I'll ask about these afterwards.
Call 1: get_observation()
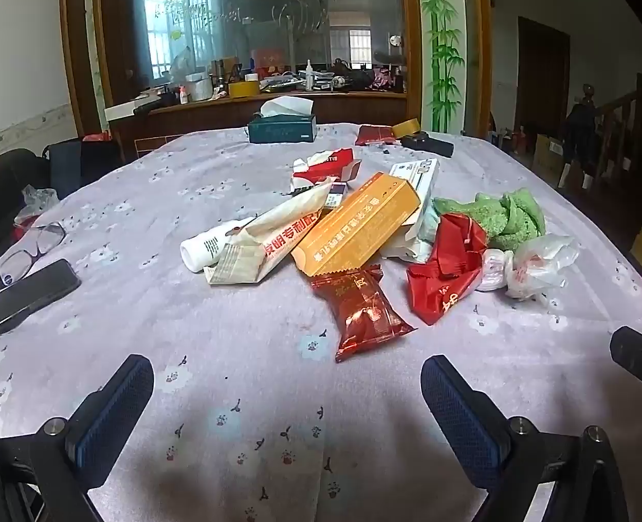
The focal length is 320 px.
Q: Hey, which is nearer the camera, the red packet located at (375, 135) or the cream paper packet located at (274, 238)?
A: The cream paper packet.
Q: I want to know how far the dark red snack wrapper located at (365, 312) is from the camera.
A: 7.3 inches.
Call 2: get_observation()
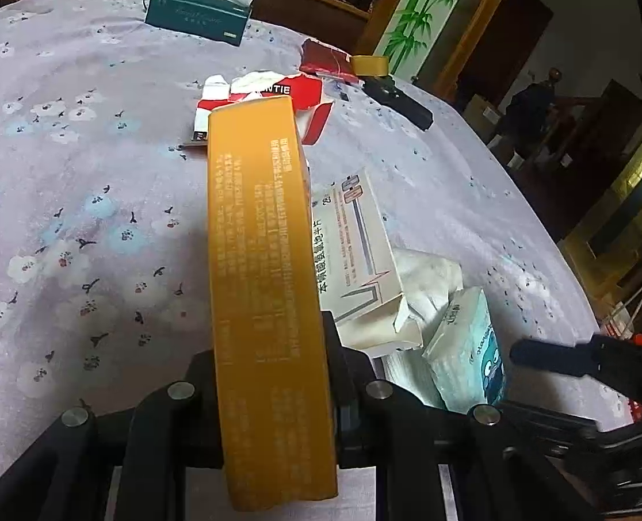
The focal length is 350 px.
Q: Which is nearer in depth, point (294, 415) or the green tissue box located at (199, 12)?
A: Point (294, 415).
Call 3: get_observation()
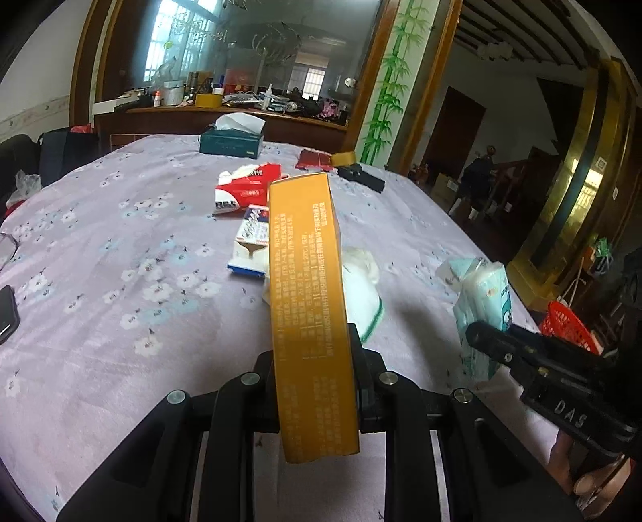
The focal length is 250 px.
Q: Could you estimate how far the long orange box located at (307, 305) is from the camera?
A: 2.8 inches.
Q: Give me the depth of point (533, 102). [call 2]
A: 90.9 inches.
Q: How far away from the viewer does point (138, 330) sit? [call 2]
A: 5.4 inches.
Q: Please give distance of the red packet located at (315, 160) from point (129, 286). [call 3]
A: 20.1 inches.
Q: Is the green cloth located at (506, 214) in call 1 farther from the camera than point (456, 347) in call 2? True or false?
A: True.
